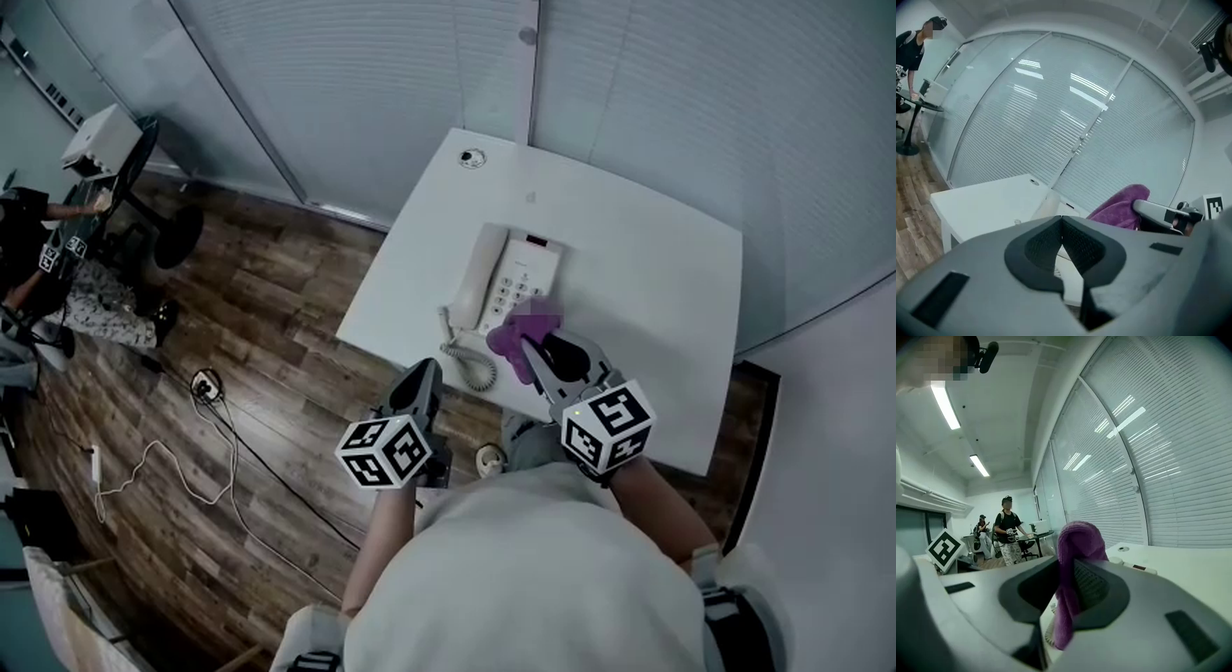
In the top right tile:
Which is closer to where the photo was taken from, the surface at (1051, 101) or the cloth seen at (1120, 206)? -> cloth seen at (1120, 206)
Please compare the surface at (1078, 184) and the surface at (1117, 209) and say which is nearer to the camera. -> surface at (1117, 209)
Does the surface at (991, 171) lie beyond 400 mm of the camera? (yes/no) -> yes
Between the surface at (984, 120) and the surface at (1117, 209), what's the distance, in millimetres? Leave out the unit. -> 1152
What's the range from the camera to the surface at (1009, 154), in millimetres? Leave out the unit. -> 736
